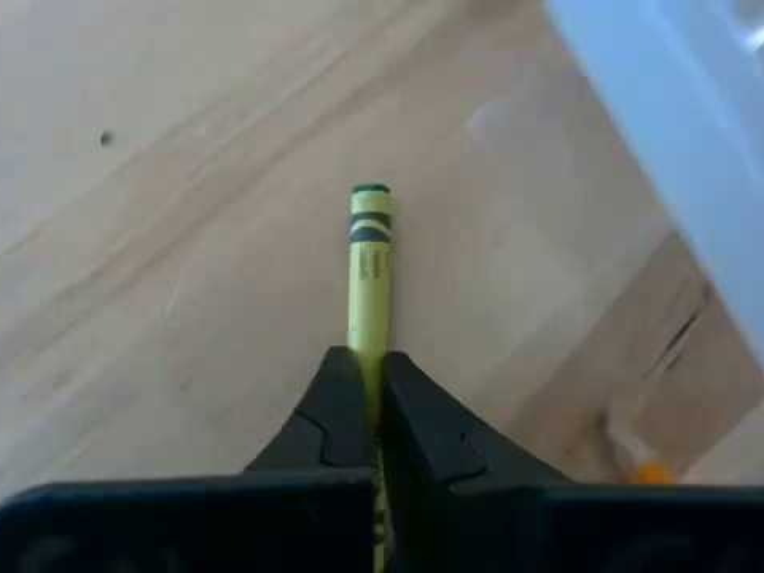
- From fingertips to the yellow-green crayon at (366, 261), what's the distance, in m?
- Around 0.028 m.
